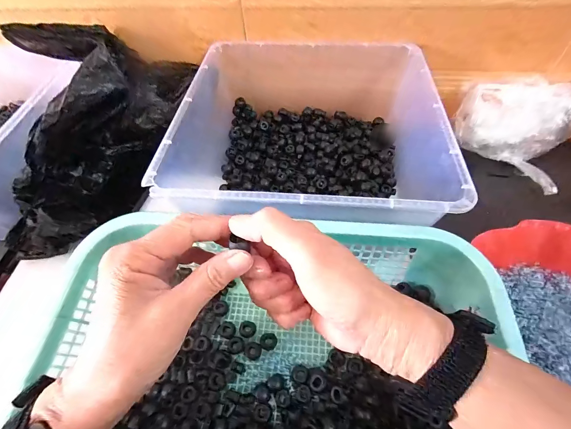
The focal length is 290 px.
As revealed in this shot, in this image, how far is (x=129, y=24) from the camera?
43.7 cm

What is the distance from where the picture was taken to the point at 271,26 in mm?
421

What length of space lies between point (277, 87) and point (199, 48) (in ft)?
0.43

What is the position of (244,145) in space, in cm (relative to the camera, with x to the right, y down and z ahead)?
(-6.5, -11.0, 46.8)

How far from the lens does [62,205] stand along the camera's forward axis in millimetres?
390

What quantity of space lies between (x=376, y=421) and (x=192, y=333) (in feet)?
0.65

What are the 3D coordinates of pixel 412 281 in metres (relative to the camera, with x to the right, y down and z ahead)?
(0.140, 0.073, 0.320)

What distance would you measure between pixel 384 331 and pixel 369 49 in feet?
1.33

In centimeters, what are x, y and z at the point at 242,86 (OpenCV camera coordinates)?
(-7.0, -20.7, 47.4)

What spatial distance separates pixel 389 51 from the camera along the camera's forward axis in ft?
1.39

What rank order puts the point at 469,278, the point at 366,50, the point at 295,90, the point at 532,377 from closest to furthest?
the point at 532,377
the point at 469,278
the point at 366,50
the point at 295,90

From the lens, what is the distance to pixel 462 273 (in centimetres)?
27.2

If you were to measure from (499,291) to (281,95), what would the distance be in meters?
0.40

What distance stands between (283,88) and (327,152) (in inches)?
5.21

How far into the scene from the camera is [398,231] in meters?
0.28

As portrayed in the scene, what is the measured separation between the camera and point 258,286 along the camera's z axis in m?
0.20

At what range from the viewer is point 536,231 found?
33.2cm

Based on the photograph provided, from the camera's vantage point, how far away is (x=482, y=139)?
0.46 meters

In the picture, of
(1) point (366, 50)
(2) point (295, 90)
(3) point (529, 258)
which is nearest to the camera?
(3) point (529, 258)

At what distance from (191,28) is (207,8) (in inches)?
1.54

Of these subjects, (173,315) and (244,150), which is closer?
(173,315)

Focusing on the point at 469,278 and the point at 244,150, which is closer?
the point at 469,278

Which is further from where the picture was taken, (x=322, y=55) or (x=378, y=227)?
(x=322, y=55)
